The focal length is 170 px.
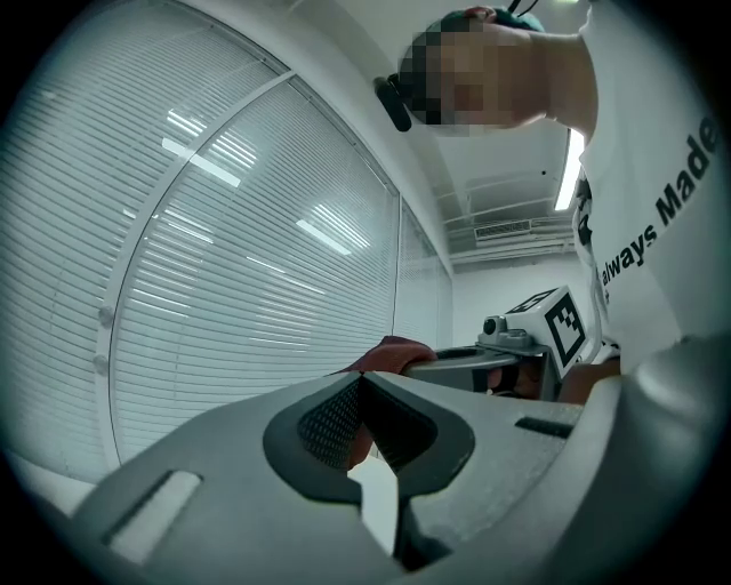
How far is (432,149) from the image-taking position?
1.878 metres

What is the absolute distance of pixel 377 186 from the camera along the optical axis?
1062mm

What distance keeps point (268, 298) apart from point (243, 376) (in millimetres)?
233

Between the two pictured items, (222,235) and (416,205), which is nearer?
(222,235)

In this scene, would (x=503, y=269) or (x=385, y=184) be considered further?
(x=503, y=269)

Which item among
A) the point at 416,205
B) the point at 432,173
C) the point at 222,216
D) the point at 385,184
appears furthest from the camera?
the point at 432,173

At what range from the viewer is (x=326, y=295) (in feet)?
2.150

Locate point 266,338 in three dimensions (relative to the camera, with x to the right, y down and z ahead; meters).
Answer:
(-0.292, 0.142, 0.455)

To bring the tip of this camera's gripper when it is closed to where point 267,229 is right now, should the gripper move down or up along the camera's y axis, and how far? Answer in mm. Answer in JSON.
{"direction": "up", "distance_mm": 243}

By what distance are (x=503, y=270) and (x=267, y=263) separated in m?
3.977

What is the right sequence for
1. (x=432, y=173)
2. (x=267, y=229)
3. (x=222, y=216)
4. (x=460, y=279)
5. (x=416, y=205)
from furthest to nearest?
(x=460, y=279), (x=432, y=173), (x=416, y=205), (x=267, y=229), (x=222, y=216)

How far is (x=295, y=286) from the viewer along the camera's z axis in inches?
21.56

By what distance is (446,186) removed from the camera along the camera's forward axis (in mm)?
2410

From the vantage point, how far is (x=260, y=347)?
0.437 metres

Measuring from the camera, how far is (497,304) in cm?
277.7

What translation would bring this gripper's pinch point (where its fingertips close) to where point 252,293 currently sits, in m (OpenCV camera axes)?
(-0.325, -0.046, 0.323)

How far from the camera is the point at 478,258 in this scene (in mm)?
2965

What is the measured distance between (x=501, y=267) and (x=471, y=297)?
3.156 feet

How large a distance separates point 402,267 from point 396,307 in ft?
1.029

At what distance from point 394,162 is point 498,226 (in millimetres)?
2178

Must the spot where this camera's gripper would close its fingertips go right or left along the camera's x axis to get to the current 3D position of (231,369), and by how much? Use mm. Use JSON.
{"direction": "left", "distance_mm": 362}

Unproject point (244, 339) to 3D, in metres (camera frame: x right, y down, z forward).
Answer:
(-0.329, 0.134, 0.402)

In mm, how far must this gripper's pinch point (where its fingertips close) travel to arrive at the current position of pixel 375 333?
814

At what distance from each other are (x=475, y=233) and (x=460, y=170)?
106.6 centimetres

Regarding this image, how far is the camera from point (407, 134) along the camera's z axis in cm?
173.9

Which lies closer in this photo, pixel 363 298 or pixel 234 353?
pixel 234 353

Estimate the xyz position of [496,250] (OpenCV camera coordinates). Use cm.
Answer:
(237.2, -72.6, 267.5)
